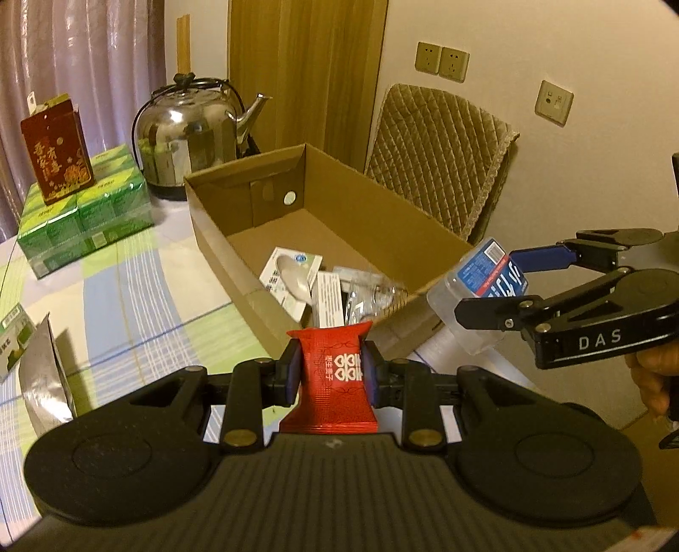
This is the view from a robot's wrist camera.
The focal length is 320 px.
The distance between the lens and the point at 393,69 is 80 cm.
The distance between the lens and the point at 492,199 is 72 cm.
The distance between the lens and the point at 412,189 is 85 cm.
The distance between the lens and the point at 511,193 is 70 cm.
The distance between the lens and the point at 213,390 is 9 cm.
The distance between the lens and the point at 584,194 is 54 cm.
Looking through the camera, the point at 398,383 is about 10 cm away.
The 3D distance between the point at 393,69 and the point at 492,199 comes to 49 cm.
